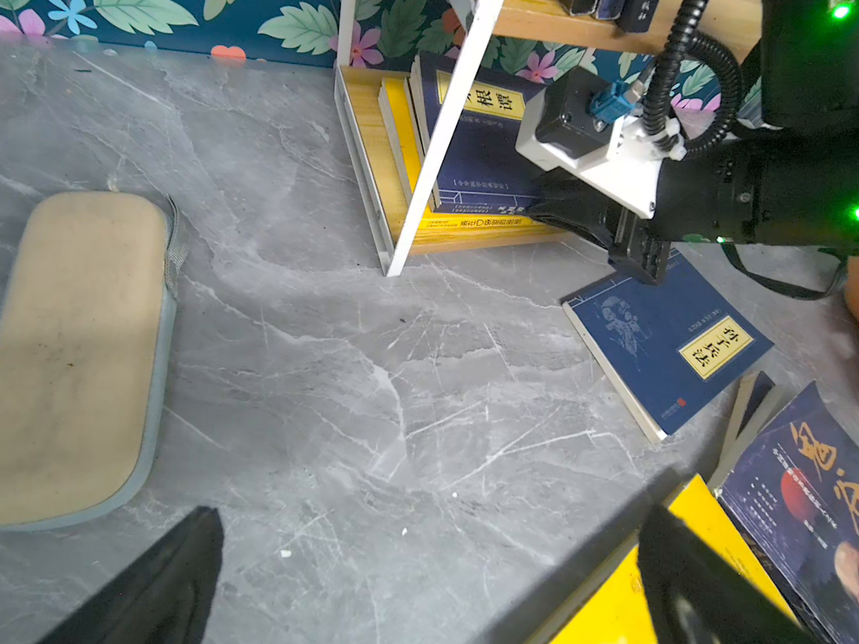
Of the left or right border of the picture, which does the navy book near (671,343) sit away from? Answer: left
Which gripper side, right or left, should face the yellow label near (709,351) for a sideways push, as the camera sees it? Answer: right
